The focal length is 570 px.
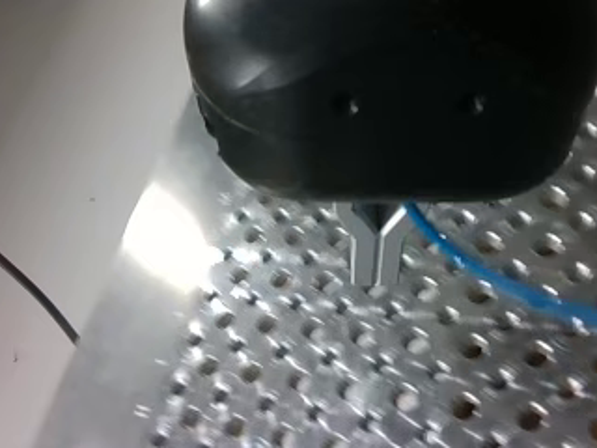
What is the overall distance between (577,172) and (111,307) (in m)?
0.21

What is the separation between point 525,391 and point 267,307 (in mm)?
104

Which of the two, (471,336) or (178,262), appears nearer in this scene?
(471,336)

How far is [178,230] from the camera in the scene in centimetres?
27.6

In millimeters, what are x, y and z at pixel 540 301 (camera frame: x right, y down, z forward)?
(83, 26, 190)

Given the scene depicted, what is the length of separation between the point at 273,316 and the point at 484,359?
85mm

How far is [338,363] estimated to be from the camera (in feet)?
0.69

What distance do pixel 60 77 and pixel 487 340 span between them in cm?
179.4

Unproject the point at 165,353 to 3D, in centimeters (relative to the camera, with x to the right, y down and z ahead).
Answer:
(-5.6, 5.5, 24.2)

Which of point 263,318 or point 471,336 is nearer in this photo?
point 471,336

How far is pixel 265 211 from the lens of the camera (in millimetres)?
261

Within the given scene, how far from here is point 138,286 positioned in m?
0.27

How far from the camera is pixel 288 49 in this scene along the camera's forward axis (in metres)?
0.07

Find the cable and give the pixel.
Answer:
(527, 295)

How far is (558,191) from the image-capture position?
0.21m

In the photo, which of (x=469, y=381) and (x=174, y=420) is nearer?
(x=469, y=381)

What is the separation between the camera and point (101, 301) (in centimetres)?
27.2

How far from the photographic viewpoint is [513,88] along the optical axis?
75mm
